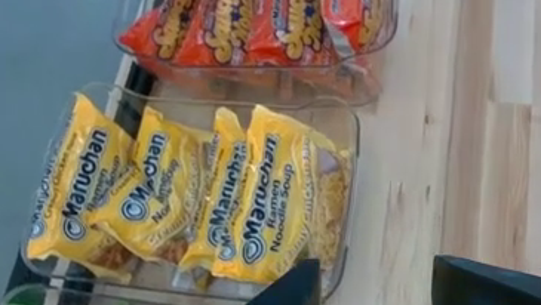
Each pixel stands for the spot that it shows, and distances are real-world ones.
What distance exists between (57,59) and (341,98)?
1401mm

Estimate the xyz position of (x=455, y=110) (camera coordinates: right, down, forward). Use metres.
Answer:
(0.191, -0.044, 0.481)

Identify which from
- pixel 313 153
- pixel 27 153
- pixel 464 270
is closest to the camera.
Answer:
pixel 464 270

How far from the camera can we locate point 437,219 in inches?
17.24

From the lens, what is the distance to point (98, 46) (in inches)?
65.40

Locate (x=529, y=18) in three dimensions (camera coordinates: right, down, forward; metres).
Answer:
(0.284, -0.148, 0.507)

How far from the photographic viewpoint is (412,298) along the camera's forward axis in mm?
413

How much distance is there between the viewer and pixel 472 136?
465 mm

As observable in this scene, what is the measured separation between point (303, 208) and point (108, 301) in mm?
174

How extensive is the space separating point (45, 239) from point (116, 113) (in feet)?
0.466

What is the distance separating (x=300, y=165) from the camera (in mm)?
395

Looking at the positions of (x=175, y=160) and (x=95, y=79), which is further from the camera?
(x=95, y=79)

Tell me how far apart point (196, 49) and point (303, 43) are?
0.102 metres

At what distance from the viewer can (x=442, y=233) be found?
43.2 cm

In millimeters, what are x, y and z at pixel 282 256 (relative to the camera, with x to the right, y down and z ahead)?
(10, 82, 371)

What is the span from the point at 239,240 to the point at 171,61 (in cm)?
21.4

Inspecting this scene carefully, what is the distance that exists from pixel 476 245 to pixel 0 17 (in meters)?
1.824

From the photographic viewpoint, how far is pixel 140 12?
1.618 feet

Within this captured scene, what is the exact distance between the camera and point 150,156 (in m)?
0.451

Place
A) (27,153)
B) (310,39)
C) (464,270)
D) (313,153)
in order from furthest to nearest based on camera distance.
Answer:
(27,153)
(310,39)
(313,153)
(464,270)

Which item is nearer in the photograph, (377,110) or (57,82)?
(377,110)

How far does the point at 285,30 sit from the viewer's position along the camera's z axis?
0.460 metres

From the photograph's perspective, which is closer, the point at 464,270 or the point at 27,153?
the point at 464,270
